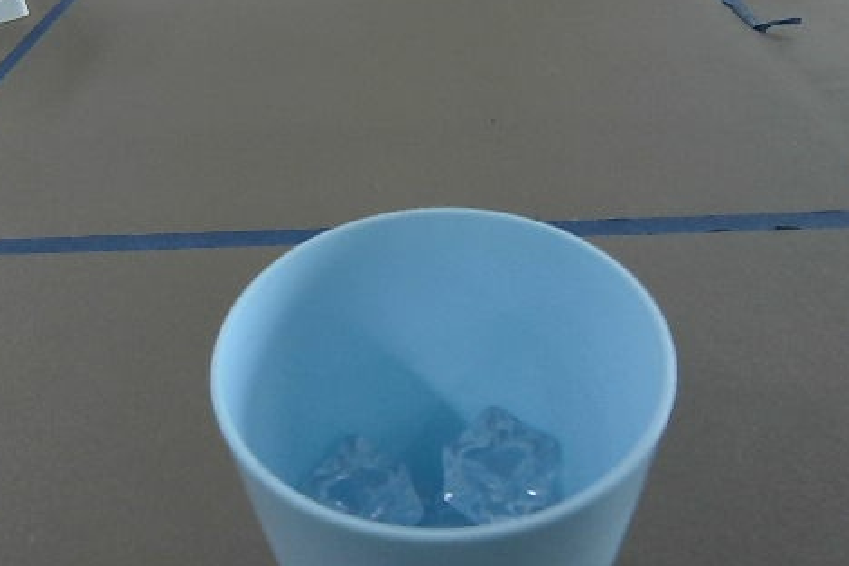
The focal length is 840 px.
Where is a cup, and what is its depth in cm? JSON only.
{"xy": [403, 322], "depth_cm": 18.3}
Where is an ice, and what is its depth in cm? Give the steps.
Pixel: (499, 467)
Endpoints: (443, 465), (559, 465)
Span in pixels = 559 − 443 = 116 px
True span ≈ 2.5 cm
Depth = focal length × true span / span in pixels = 840 × 2.5 / 116 = 18.1 cm
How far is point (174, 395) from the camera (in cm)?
25.4
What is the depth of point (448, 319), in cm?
18.3
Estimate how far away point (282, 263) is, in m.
0.16
